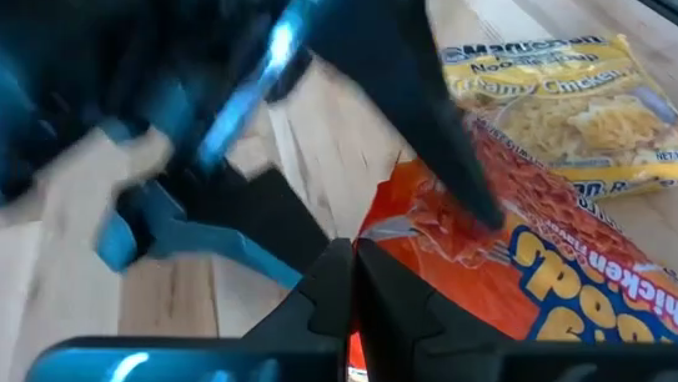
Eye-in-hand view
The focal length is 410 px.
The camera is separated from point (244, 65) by 4.5in.
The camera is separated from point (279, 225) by 5.9in.
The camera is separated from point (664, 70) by 11.0in.
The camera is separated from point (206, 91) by 4.7in.
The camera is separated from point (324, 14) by 3.6in.
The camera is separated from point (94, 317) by 6.8in.
